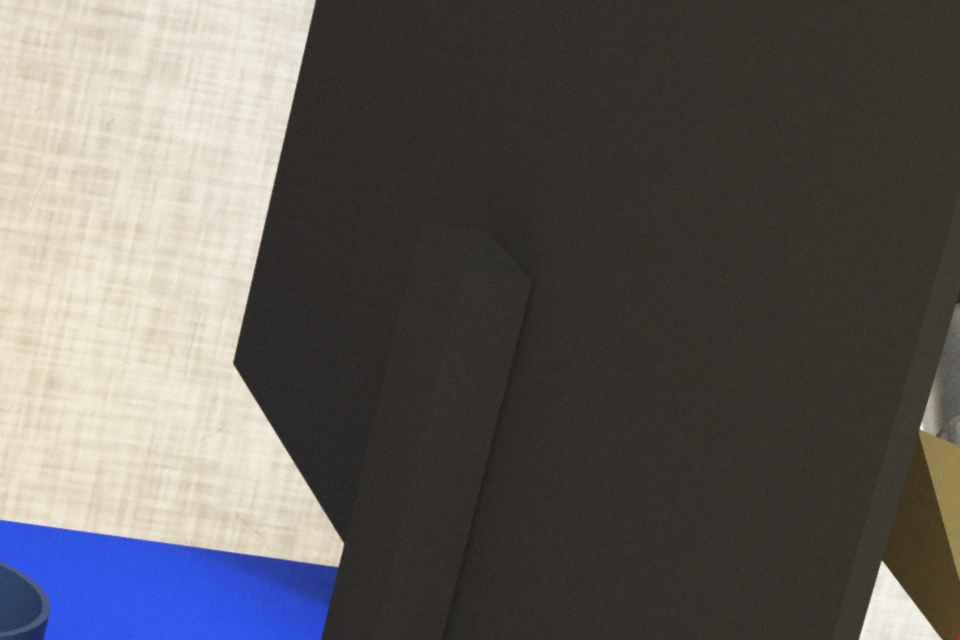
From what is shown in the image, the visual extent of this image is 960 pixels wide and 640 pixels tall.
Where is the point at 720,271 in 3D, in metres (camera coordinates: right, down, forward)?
(0.073, -0.015, 1.040)

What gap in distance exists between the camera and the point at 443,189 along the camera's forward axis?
1291 mm

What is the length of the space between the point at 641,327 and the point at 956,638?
0.14 meters

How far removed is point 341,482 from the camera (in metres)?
1.36

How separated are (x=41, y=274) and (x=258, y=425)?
153mm

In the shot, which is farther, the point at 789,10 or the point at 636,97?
the point at 636,97

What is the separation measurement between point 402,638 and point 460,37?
233mm

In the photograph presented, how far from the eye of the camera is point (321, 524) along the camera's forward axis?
1969 mm

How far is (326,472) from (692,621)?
377 millimetres

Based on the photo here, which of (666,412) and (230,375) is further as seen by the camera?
(230,375)

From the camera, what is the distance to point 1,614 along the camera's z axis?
1323mm

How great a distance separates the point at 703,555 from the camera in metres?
1.02

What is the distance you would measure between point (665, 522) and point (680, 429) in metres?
0.03

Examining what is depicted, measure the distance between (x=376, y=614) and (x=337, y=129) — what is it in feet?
0.92

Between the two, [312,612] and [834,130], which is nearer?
[834,130]

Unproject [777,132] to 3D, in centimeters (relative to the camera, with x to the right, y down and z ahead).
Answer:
(8.7, -5.5, 101.4)

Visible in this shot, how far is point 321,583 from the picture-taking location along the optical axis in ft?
5.41

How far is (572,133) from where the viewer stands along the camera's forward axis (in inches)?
46.15

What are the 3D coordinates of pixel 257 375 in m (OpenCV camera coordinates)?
(-0.096, 0.024, 1.490)

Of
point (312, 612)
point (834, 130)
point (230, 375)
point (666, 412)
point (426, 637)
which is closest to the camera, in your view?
point (834, 130)

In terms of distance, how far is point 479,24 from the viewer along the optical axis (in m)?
1.28

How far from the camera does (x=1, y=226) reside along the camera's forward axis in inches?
73.65

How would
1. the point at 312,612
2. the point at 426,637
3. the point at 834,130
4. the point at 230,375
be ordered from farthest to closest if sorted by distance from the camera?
1. the point at 230,375
2. the point at 312,612
3. the point at 426,637
4. the point at 834,130
